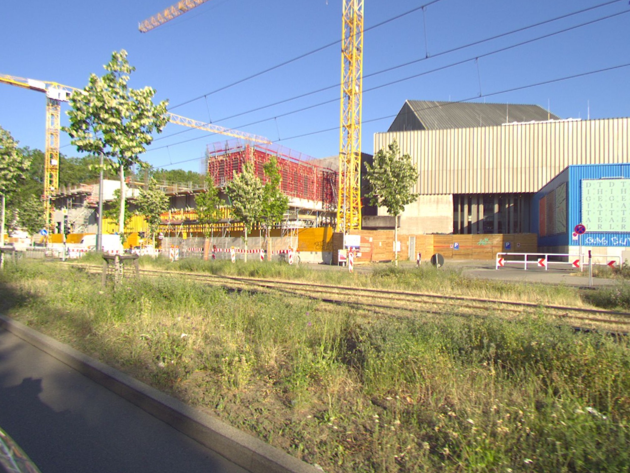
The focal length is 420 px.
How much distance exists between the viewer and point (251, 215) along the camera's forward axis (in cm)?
2400

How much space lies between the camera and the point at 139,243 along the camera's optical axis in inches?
1886

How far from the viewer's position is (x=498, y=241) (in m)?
40.6

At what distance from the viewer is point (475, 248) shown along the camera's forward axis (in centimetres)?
4172

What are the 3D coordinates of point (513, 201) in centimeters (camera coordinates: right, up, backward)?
(2696, 462, -5609)

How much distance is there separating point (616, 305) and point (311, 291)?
8.89 meters

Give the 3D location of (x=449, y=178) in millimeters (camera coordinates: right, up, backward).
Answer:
(18285, 7715, -56776)

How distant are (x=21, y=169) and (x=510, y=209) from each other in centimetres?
5460

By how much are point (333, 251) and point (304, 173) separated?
76.8 feet

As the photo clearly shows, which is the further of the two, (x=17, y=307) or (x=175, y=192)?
(x=175, y=192)

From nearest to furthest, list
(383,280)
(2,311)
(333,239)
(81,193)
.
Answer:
1. (2,311)
2. (383,280)
3. (333,239)
4. (81,193)

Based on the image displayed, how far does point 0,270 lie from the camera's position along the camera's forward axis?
1508cm

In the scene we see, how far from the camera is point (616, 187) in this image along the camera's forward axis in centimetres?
3333

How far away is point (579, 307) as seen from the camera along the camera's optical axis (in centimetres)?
1072

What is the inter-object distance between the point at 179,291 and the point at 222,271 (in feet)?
40.4

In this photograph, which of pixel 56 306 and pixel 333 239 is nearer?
pixel 56 306

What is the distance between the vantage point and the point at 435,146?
189 feet

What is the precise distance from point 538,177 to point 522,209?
4.81m

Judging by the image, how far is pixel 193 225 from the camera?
45.9 metres

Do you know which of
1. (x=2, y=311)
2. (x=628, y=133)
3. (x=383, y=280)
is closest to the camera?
(x=2, y=311)

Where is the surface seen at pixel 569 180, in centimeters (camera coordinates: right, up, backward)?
(2148, 458, -3455)

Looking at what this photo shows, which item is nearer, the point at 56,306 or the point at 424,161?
the point at 56,306

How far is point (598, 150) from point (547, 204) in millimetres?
14661
